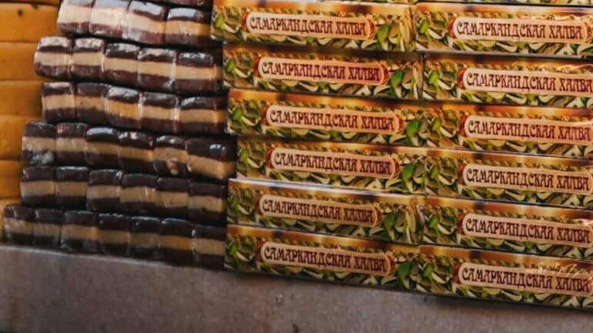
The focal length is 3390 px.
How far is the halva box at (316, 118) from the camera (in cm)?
451.5
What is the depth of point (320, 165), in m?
4.50
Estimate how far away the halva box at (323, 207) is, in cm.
449.7
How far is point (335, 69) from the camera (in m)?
4.53
